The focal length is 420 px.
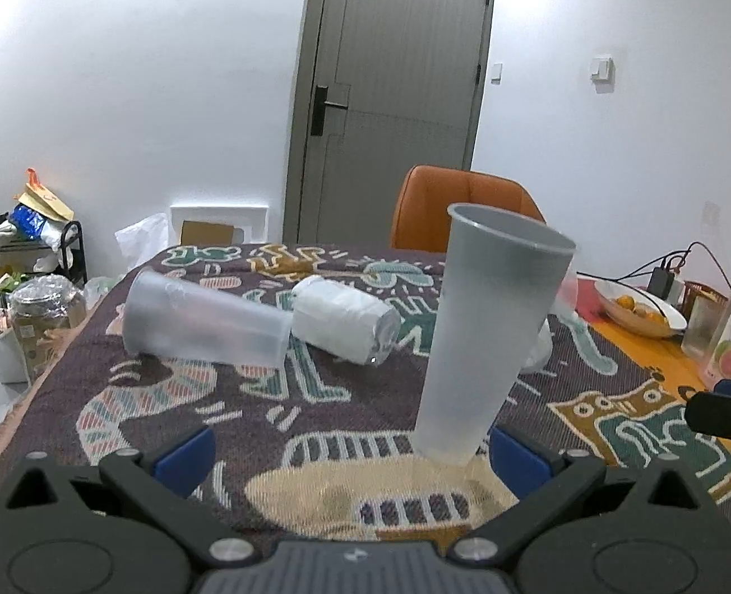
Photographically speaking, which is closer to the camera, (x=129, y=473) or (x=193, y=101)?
(x=129, y=473)

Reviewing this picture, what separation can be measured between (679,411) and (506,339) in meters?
0.313

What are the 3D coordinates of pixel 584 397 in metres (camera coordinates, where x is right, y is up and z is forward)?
(0.238, -0.104, 0.397)

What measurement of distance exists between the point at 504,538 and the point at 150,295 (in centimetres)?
35.4

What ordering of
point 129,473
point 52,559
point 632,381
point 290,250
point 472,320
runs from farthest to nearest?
point 290,250 → point 632,381 → point 472,320 → point 129,473 → point 52,559

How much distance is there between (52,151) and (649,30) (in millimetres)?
2393

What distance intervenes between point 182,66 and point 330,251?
141.7cm

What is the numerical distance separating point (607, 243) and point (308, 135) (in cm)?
131.3

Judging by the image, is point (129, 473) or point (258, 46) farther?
point (258, 46)

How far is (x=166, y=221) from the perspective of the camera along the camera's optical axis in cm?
164.2

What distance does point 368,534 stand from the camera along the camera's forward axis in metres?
0.233

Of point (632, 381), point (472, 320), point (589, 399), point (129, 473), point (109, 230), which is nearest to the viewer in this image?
point (129, 473)

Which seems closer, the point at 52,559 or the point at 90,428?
the point at 52,559

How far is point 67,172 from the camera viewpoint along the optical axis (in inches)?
60.19

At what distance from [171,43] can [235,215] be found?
34.57 inches

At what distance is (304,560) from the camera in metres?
0.054

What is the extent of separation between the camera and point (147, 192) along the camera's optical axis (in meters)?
1.689

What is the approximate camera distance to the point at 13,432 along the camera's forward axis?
239 mm

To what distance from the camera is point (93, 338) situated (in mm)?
373

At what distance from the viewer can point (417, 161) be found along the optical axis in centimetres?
194.0

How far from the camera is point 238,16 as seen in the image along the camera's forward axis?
1469 mm

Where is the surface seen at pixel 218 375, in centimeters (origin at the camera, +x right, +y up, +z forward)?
(-13.5, -7.1, 36.2)

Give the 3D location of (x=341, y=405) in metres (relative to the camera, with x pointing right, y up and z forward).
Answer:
(-0.021, -0.093, 0.351)
